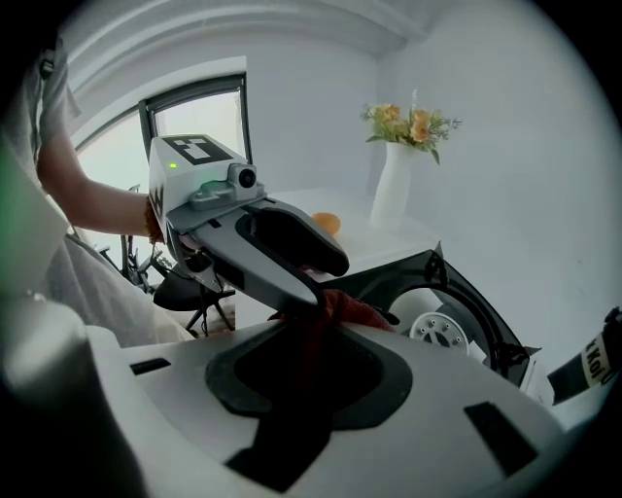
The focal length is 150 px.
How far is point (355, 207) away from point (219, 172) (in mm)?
515

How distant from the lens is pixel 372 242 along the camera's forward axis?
0.359m

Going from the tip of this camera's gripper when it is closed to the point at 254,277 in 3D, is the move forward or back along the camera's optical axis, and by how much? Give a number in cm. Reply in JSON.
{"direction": "back", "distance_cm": 2.5}

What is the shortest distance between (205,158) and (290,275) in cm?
11.9

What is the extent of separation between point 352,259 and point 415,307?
0.610 ft

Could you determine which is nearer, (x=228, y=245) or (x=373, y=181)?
(x=228, y=245)

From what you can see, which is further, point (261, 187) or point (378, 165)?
point (378, 165)

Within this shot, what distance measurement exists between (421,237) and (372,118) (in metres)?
0.356

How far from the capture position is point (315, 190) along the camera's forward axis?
2.386ft

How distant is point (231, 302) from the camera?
1195 millimetres

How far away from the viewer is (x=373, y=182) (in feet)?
4.090

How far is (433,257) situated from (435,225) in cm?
87.3

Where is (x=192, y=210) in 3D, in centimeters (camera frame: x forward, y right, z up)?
(9.5, -9.1, 2.9)

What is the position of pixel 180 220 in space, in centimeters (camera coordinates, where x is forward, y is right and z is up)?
(8.4, -9.3, 2.0)

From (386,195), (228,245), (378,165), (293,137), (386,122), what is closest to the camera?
(228,245)

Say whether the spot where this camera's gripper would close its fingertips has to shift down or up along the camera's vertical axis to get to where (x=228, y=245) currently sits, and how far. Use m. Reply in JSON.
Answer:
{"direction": "up", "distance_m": 0.054}

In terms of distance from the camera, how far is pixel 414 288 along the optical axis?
14.2 centimetres

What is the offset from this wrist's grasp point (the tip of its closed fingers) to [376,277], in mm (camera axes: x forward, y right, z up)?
(52, 85, 18)

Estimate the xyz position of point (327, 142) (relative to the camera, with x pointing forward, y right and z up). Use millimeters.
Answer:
(1019, 142, 840)

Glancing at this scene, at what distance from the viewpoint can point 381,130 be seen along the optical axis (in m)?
0.282

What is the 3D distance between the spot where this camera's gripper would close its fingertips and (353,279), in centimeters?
7.8

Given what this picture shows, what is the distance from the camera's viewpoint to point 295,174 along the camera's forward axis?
1.117m

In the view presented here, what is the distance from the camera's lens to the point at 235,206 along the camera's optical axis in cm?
11.7

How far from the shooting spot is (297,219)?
5.43 inches

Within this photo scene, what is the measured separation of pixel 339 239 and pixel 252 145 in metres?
1.039

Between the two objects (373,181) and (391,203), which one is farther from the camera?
(373,181)

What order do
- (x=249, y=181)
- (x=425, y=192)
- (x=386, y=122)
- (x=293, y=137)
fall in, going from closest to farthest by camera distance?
(x=249, y=181), (x=386, y=122), (x=425, y=192), (x=293, y=137)
